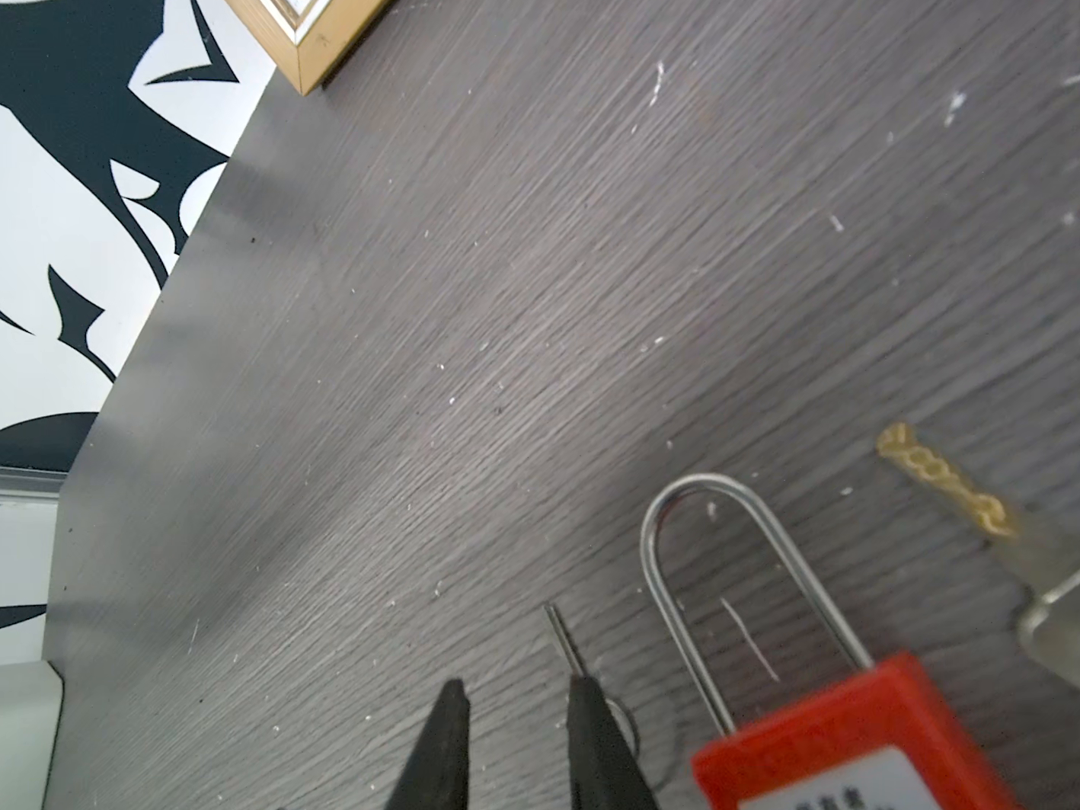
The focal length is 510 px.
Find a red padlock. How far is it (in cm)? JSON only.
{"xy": [854, 779], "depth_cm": 7.4}
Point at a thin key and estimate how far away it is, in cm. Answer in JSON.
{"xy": [550, 610], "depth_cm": 13.8}
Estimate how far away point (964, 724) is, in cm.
8.2
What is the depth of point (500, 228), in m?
0.180
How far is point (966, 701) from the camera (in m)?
0.083
